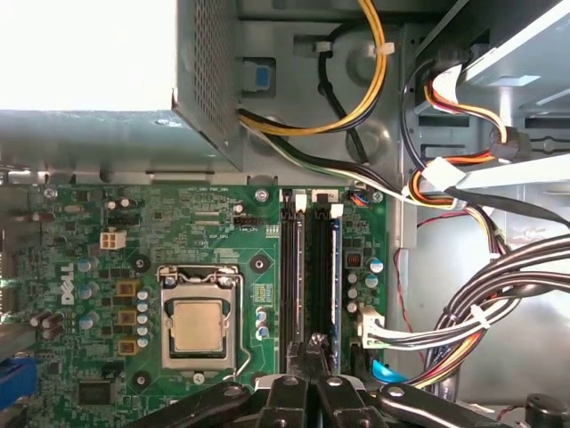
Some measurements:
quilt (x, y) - quilt not found
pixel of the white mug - not in this picture
